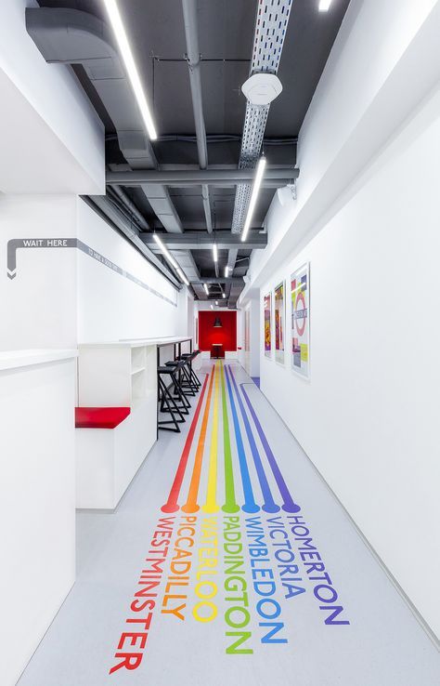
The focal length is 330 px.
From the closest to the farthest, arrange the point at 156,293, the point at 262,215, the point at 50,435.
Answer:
1. the point at 50,435
2. the point at 262,215
3. the point at 156,293

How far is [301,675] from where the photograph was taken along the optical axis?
145 cm

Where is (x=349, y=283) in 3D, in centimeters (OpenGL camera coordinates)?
(109, 51, -275)

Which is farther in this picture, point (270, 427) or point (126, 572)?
point (270, 427)

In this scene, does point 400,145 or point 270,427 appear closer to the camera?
point 400,145

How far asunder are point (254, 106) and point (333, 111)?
0.66 m

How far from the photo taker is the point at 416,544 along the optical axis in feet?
5.84

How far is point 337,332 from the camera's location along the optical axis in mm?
3033

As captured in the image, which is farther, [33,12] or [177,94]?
[177,94]

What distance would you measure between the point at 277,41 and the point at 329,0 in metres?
0.62

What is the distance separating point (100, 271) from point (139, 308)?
223cm

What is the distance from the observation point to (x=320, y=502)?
2930 millimetres

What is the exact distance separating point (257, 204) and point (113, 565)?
5.49 metres

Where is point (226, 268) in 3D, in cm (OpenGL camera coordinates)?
(21, 220, -959)

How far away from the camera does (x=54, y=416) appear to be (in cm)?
173

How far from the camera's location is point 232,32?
2438 mm

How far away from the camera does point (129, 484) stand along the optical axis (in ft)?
10.6

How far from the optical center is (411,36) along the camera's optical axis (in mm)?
1447

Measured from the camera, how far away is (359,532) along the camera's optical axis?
245 centimetres

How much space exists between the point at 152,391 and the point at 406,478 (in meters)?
3.21

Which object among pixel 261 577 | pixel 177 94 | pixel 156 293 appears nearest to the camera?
pixel 261 577

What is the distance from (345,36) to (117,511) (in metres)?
4.02

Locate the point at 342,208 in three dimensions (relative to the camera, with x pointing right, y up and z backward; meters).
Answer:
(1.10, 1.20, -2.91)
